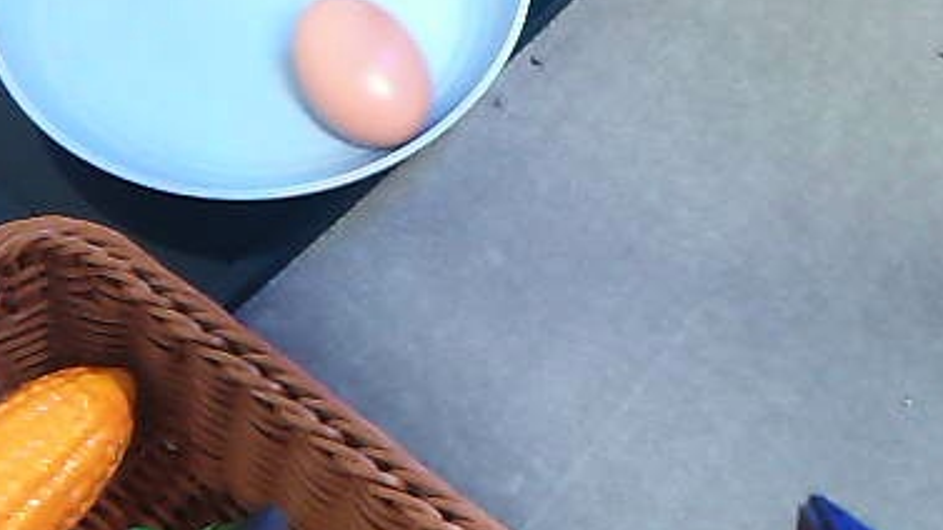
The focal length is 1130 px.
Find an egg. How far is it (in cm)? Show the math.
Position in the image: (363, 78)
Edges: (296, 71), (428, 71)
Span in pixels = 428 - 296 = 132 px
True span ≈ 4.8 cm
Depth = focal length · true span / span in pixels = 1130 · 4.8 / 132 = 41.1 cm
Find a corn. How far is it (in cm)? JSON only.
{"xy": [13, 473], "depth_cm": 31.7}
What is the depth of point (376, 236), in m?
0.41
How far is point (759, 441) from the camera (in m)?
0.39
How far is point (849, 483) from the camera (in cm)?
38.6
